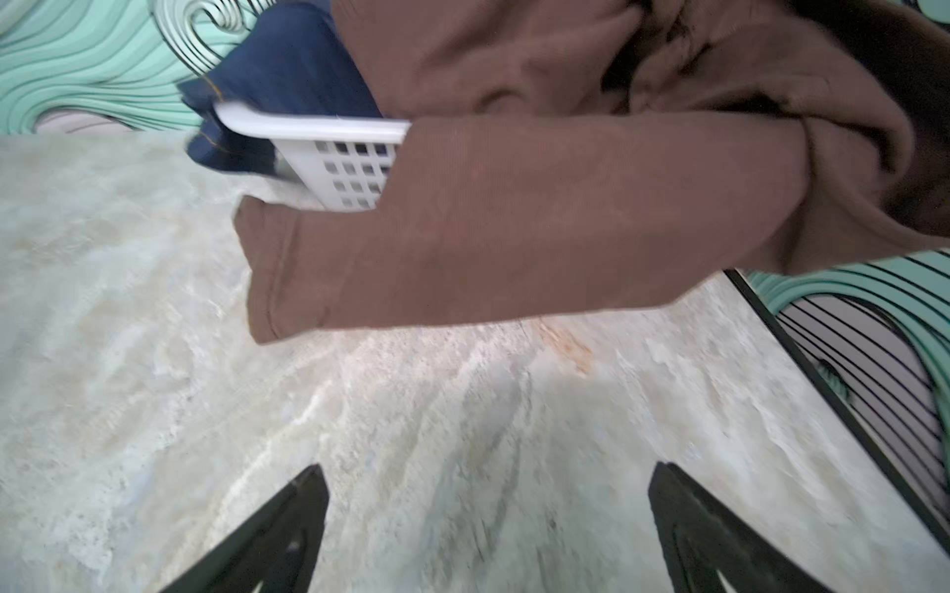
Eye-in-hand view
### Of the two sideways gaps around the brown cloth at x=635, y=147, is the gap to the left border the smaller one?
no

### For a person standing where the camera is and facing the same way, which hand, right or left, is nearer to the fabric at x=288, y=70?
left

